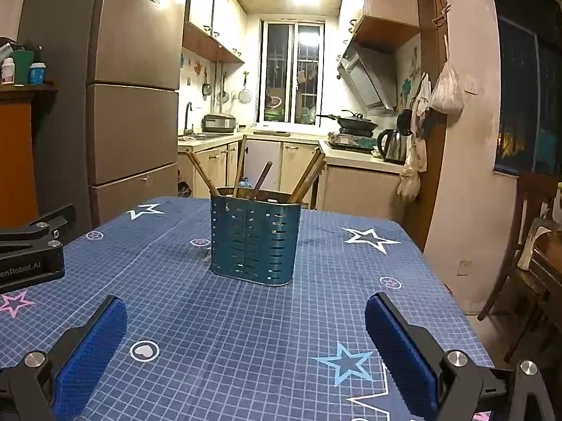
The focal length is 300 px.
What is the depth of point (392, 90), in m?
1.95
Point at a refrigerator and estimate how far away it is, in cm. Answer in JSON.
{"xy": [105, 17], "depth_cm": 75.5}
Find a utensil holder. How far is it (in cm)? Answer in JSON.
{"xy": [252, 234], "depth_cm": 46.3}
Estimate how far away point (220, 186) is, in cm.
243.2
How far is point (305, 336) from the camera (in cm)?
35.8
